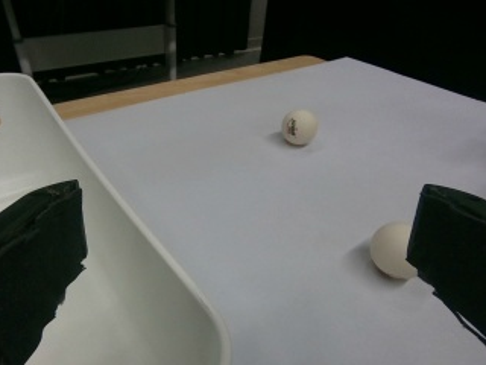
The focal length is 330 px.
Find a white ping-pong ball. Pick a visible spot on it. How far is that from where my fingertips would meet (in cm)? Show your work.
Where the fingertips would meet: at (243, 205), depth ≈ 11.4 cm
White ping-pong ball: at (391, 238), depth ≈ 22.5 cm
Forward = object depth - fingertip depth = 22.5 - 11.4 = 11.1 cm
Right of the fingertips ≈ 11.1 cm
Down from the fingertips ≈ 3.0 cm
Total distance = √(forward² + right² + down²) = √(11.1² + 11.1² + 3.0²) = 16.0 cm
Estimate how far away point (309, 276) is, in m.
0.234
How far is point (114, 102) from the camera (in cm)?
48.9
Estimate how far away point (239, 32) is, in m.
2.696
